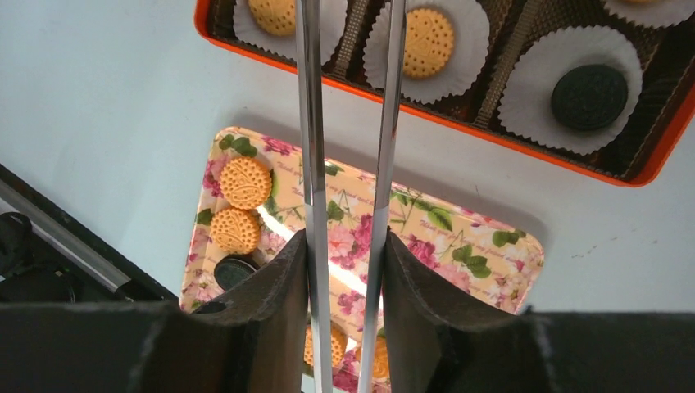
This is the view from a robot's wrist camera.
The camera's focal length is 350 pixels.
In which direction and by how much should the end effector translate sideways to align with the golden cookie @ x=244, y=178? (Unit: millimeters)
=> Close to 92 millimeters left.
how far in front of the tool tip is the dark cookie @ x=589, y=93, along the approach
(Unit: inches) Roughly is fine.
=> About 5 inches along the axis.
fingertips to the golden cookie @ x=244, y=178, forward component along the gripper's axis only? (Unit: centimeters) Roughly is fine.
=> 13 centimeters forward.
